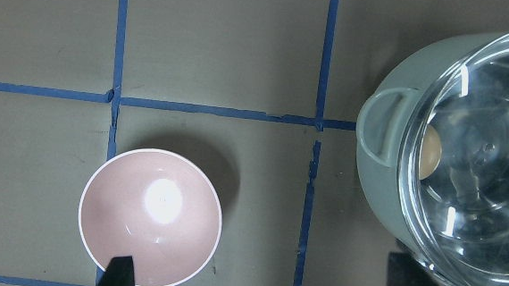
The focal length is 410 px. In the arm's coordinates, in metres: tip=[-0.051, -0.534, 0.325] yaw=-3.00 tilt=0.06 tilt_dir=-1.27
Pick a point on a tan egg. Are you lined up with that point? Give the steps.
Tan egg: pixel (430, 155)
Going straight down, the gripper lands at: (241, 151)
Error right in the image ≈ 0.185 m
Error up in the image ≈ 0.003 m
Image right, in the arm's axes = (cos(yaw), sin(yaw)) = (cos(-3.00), sin(-3.00)) = (-0.990, -0.141)
Image up, in the arm's axes = (-sin(yaw), cos(yaw)) = (0.141, -0.990)
Move = error right × image right + error up × image up = 0.185 × (-0.990, -0.141) + 0.003 × (0.141, -0.990) = (-0.183, -0.029) m
Goal = tip + move = (-0.051, -0.534) + (-0.183, -0.029) = (-0.234, -0.563) m
Distance to move = √((-0.183)² + (-0.029)²) = 0.185 m
Lined up (within 0.02 m)? 0.185 ≥ 0.02, so no
